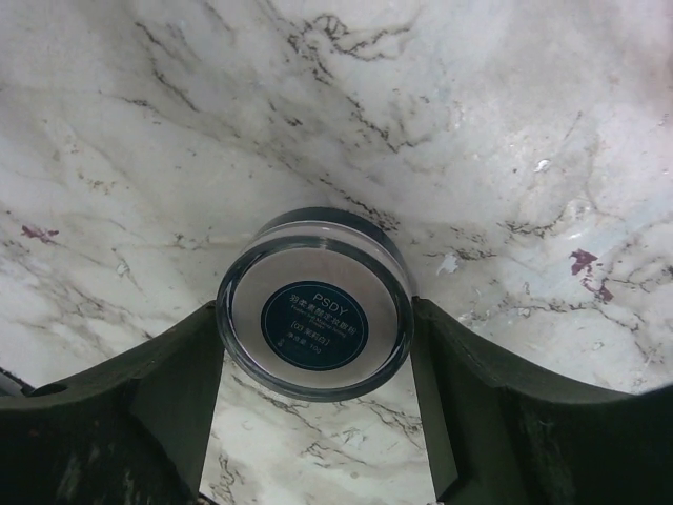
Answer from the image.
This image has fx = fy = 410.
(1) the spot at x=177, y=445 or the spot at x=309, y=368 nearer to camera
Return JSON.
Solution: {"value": "spot at x=177, y=445"}
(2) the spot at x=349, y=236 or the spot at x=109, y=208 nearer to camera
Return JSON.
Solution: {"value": "spot at x=349, y=236"}
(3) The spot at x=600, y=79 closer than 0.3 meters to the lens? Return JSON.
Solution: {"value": true}
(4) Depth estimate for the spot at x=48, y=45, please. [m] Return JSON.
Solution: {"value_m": 0.127}
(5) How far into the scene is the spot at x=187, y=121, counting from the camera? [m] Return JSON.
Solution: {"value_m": 0.134}
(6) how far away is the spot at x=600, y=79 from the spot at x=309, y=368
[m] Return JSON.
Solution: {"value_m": 0.125}
